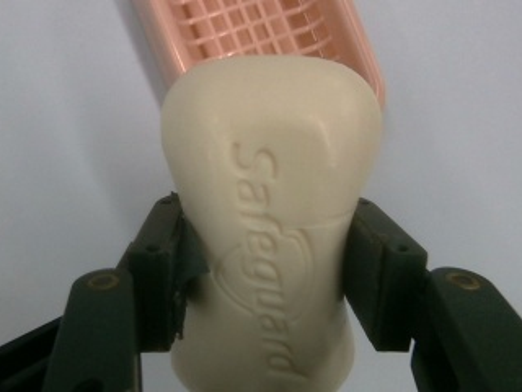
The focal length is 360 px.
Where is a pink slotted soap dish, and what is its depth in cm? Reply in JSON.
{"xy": [268, 31], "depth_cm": 17.5}
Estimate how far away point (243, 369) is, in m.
0.09
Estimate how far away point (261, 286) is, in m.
0.08
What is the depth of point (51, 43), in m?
0.16
